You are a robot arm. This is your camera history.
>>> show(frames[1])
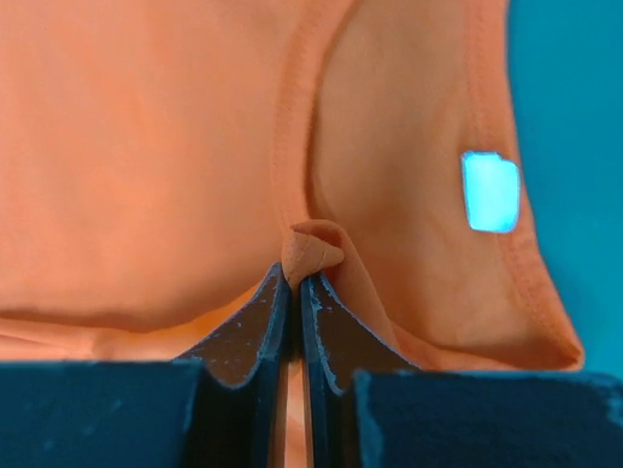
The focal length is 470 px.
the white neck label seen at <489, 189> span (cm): 2.7
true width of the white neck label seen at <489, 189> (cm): 1.8
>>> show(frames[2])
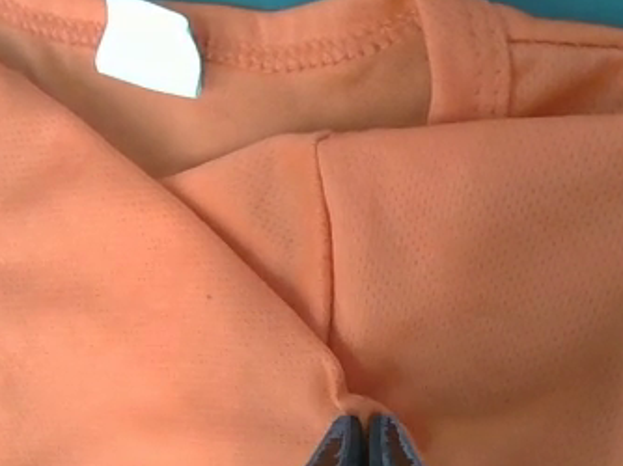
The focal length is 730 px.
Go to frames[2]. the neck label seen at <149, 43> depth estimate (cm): 15.5
